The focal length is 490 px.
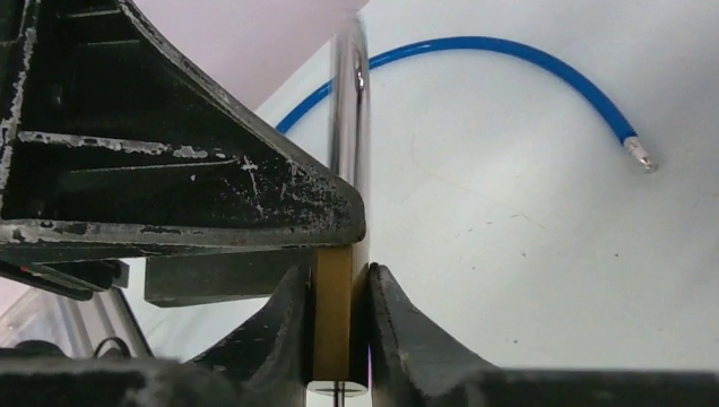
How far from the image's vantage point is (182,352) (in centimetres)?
44.1

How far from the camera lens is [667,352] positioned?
11.35 inches

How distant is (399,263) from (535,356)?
12.7 cm

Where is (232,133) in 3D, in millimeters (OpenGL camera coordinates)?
(-31, 17, -119)

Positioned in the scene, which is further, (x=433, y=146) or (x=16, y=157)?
(x=433, y=146)

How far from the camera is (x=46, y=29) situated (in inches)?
4.54

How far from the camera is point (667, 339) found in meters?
0.292

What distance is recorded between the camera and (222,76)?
63.2cm

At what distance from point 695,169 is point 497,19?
257 millimetres

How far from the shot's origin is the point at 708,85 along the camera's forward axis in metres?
0.375

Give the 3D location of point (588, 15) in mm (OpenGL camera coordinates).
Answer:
(214, 176, -468)

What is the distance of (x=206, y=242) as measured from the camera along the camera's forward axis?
0.108 metres

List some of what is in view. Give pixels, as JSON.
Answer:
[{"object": "curved blue cable", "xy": [475, 41]}]

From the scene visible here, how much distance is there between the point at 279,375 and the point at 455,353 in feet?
0.101

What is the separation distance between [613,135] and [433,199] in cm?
14.7

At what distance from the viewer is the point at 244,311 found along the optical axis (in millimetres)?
438

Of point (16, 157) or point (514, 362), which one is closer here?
point (16, 157)

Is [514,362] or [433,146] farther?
[433,146]
